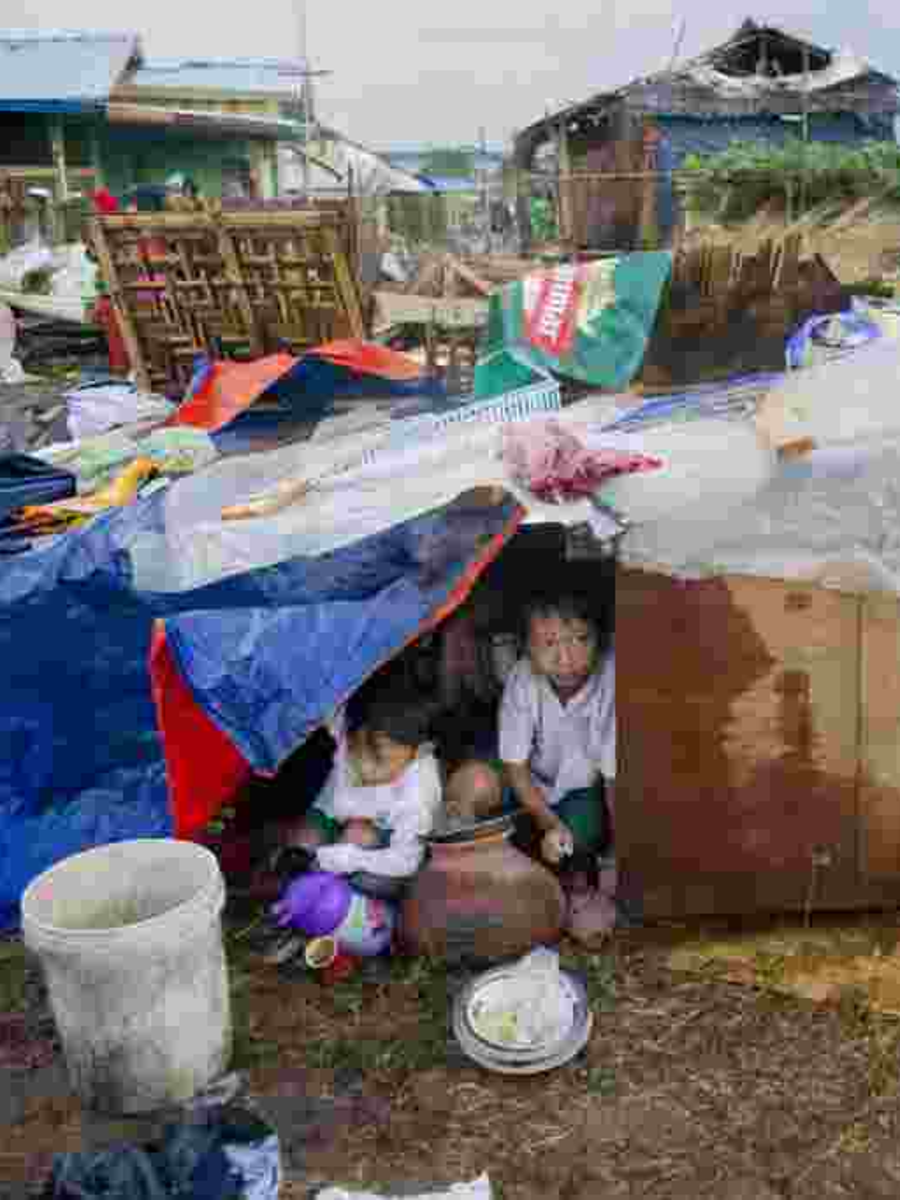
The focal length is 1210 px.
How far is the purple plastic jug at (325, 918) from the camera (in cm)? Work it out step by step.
Edge pixels: (273, 904), (391, 937)
Actual size ≈ 34.2 cm
Size in the image = √((391 - 273)² + (937 - 904)²) = 123 px
Distance from the camera = focal length × actual size / size in the image = 1210 × 34.2 / 123 = 336.4 cm
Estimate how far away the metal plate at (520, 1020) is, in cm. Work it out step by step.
Edge pixels: (449, 1020), (592, 1020)
Actual size ≈ 35.0 cm
Size in the image = 592 - 449 = 143 px
Distance from the camera = focal length × actual size / size in the image = 1210 × 35.0 / 143 = 296.2 cm
